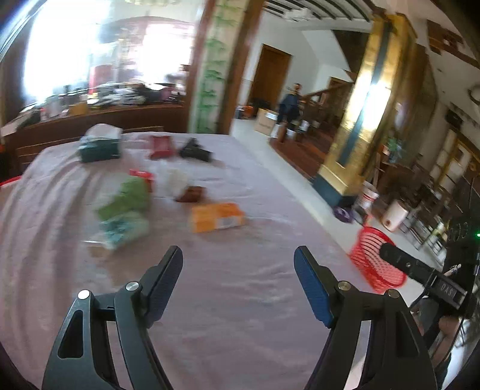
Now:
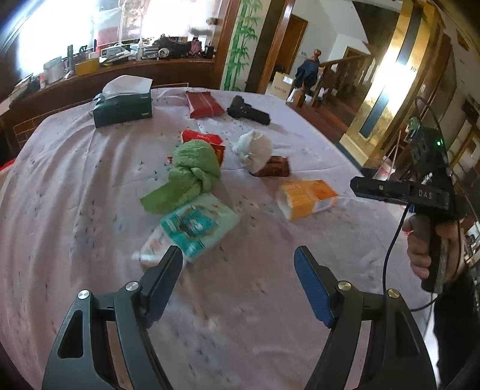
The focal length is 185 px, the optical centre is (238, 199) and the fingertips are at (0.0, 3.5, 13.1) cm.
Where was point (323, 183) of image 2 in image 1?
[234, 205]
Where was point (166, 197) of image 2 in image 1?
[110, 211]
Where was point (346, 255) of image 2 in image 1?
[243, 264]
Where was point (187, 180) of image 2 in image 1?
[122, 201]
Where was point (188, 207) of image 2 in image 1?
[120, 218]
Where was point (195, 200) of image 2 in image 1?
[125, 214]
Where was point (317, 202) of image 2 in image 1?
[219, 219]
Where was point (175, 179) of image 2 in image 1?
[116, 201]
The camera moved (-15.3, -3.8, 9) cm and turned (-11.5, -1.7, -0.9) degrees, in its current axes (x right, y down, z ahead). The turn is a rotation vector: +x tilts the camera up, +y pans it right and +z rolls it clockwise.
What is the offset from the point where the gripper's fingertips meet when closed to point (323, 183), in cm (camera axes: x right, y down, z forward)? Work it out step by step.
Same point in image 1: (234, 205)
Lens distortion: too large to triangulate
Depth ≈ 30.7 cm
Right of the camera ≈ 15.2 cm
Down from the camera ≈ -2.9 cm
Offset = (right, down, depth) − fingertips = (15.2, -2.9, 30.7) − (0.0, 3.5, 13.1) = (15.2, -6.4, 17.6) cm
Is that point where the fingertips would close? no
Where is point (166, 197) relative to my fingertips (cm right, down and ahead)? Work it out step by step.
Same point in image 1: (110, 211)
Lens distortion: too large to triangulate
Depth ≈ 20.5 cm
Right of the camera ≈ -8.5 cm
Down from the camera ≈ -0.3 cm
Offset = (right, down, depth) − fingertips = (-8.5, -0.3, 20.5) − (0.0, 3.5, 13.1) = (-8.5, -3.8, 7.4) cm
Is that point where the fingertips would close? no
